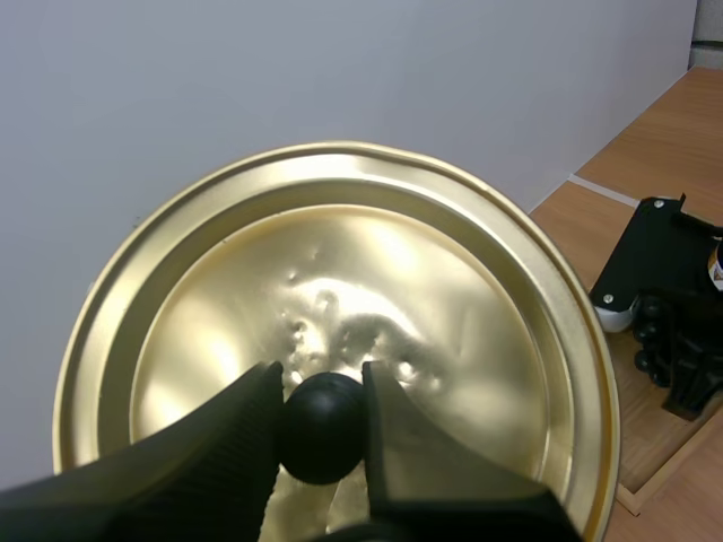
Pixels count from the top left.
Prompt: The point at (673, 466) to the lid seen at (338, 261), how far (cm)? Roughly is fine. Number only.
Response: 38

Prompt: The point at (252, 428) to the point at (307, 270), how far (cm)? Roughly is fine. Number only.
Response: 6

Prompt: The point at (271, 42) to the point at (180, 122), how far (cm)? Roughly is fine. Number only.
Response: 9

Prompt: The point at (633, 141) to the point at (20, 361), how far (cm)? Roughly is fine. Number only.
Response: 74

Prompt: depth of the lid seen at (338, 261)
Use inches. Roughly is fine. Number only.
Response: 6

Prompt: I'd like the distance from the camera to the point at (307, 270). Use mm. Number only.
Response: 147

